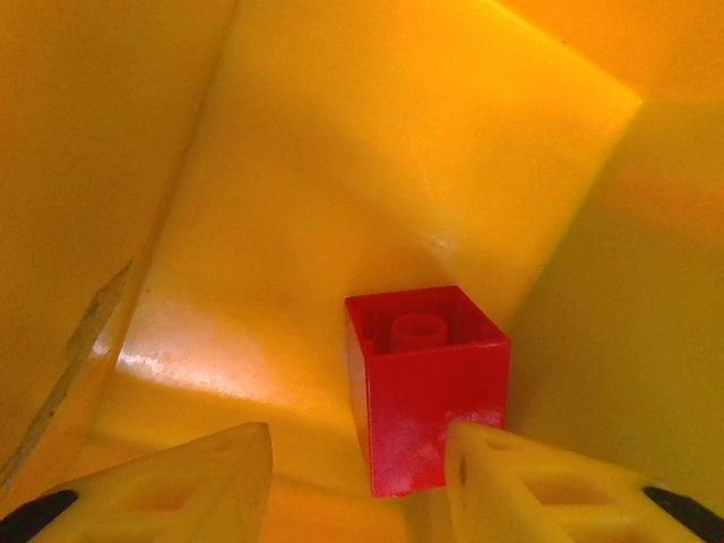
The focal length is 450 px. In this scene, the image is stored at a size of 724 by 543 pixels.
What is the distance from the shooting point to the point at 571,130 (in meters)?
0.12

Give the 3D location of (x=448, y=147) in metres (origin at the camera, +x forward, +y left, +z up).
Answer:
(0.120, -0.023, 0.035)

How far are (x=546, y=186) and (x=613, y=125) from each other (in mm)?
25

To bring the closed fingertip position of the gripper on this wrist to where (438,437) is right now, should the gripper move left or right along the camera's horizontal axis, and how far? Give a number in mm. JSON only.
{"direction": "right", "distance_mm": 18}

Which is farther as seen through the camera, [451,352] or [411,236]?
[411,236]

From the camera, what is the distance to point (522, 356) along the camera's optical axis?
0.14m

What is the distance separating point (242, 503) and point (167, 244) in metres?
0.07

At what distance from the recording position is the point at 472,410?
0.11m

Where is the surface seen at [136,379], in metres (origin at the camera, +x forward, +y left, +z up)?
(0.126, 0.065, -0.029)

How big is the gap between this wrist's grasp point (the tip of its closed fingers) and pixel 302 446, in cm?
5.5

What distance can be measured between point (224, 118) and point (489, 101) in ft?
0.23

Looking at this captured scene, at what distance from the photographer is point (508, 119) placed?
0.395 feet

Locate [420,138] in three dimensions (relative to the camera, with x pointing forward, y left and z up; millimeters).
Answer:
(118, -15, 37)

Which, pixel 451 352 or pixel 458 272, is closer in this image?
pixel 451 352

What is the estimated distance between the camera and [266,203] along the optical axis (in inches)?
4.59

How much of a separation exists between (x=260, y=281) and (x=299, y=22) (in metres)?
0.07

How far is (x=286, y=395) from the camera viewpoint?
0.14 m

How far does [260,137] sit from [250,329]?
0.174ft

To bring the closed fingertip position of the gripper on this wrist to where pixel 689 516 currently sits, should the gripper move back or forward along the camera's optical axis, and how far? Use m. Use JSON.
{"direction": "back", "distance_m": 0.036}

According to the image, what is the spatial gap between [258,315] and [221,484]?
0.214 feet

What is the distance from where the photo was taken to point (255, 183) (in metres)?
0.11

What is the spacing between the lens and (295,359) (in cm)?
13.3

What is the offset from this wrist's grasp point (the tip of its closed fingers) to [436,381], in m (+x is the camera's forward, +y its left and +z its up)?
(0.013, -0.017, 0.010)

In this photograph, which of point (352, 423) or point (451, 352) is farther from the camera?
point (352, 423)

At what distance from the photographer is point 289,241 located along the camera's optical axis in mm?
121

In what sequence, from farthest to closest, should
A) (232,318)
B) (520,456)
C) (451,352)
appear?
(232,318) → (451,352) → (520,456)

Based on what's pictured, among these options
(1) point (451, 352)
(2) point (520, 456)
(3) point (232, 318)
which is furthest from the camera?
(3) point (232, 318)
